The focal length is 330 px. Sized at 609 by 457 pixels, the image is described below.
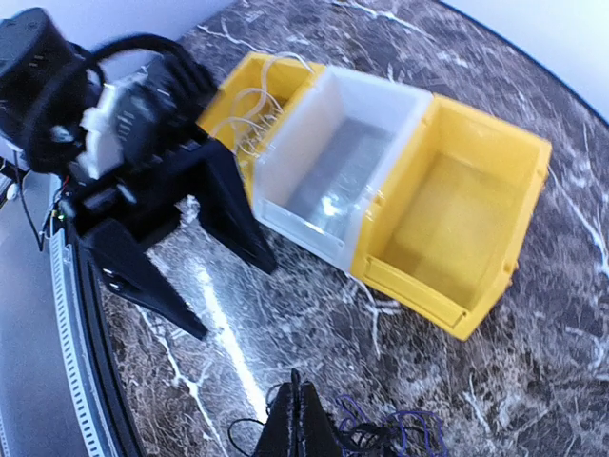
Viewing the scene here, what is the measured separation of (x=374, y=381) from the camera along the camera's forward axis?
10.74 inches

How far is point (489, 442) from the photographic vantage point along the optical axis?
21.5 cm

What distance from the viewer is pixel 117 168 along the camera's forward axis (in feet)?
0.516

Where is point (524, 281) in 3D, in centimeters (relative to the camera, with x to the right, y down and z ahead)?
(21.8, 4.9, 25.6)

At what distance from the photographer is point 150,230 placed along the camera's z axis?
7.62 inches

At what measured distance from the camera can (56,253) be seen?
0.497 m

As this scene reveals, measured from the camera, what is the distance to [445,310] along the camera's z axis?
0.785 ft

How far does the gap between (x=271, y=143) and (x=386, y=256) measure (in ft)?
0.513

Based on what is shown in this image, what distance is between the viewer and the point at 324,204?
1.155 ft

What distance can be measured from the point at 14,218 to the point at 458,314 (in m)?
0.954

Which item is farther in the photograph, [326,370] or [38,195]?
[38,195]

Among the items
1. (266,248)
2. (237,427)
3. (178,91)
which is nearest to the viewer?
(178,91)

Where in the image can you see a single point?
(295, 380)

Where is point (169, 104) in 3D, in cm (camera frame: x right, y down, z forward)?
(-4.4, -4.4, 10.3)

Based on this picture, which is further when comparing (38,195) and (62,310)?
(38,195)

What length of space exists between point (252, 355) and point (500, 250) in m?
0.258

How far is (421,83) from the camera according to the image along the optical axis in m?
0.371

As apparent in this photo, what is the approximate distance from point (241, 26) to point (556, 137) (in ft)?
1.890
